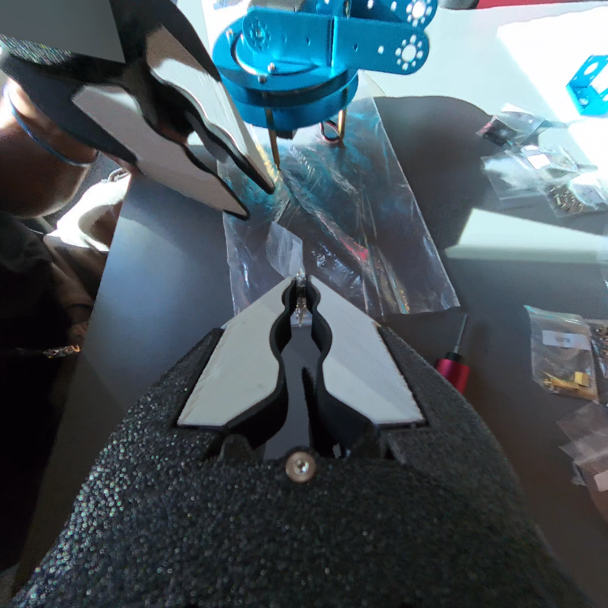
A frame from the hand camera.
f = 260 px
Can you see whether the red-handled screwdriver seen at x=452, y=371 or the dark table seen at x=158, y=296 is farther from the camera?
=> The dark table.
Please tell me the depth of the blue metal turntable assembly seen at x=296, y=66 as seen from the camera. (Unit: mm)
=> 190 mm.
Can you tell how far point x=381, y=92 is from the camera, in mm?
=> 285 mm.
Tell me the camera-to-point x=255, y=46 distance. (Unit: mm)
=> 187 mm.
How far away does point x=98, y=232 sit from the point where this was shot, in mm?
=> 429 mm.
